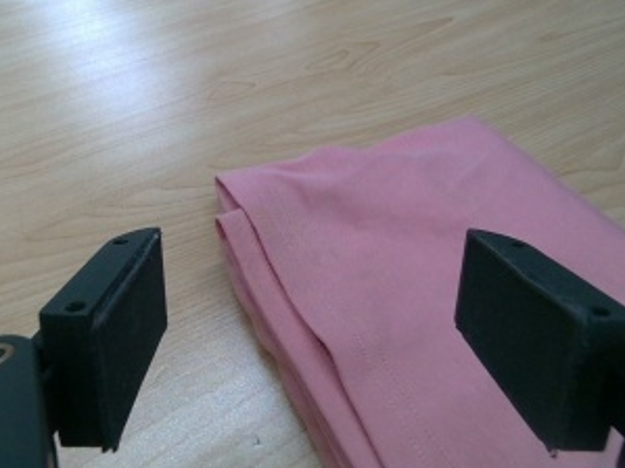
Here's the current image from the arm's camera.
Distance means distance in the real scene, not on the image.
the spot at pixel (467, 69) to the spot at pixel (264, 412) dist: 25.4 centimetres
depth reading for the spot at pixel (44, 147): 22.9 centimetres
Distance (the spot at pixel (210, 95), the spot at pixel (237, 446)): 19.6 centimetres
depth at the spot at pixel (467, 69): 30.6 centimetres
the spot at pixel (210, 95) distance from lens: 26.6 centimetres
